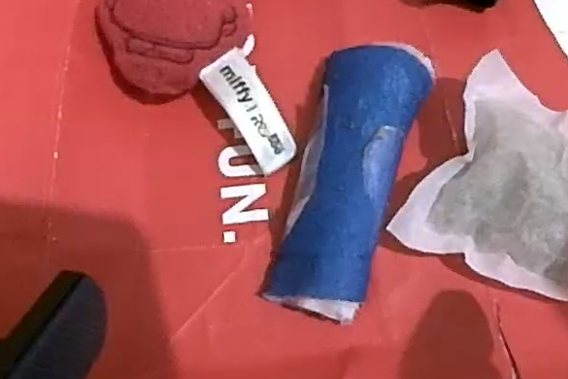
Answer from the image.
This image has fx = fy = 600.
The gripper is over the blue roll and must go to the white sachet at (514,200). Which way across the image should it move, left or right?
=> Right
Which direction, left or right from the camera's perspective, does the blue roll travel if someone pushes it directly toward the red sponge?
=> Left
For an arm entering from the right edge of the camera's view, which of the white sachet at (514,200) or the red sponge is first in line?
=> The white sachet
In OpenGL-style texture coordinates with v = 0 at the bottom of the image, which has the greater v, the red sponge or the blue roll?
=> The red sponge
